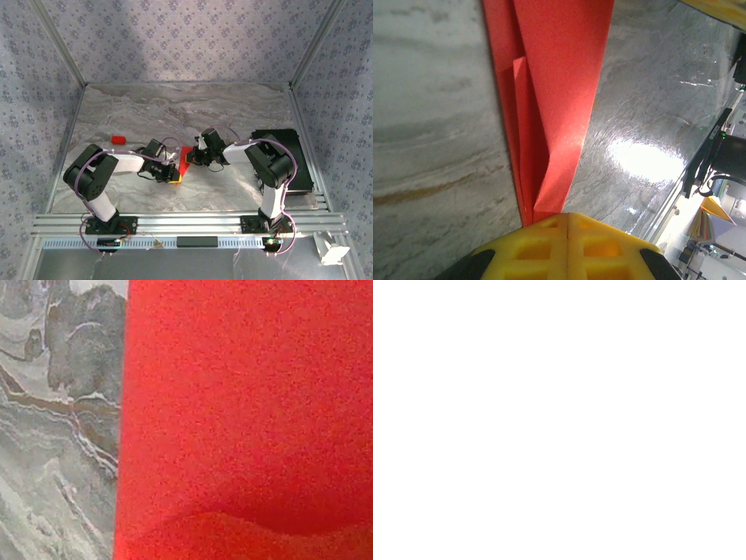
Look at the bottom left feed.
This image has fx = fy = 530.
the spot at pixel (122, 492) vs the broad red panel at pixel (315, 385) farther:
The spot at pixel (122, 492)
the spot at pixel (278, 362) vs the spot at pixel (10, 400) farther:
The spot at pixel (10, 400)
the spot at pixel (233, 337) vs the spot at pixel (108, 518) farther:
The spot at pixel (108, 518)
the spot at pixel (178, 394) vs the spot at pixel (94, 373) farther:
The spot at pixel (94, 373)
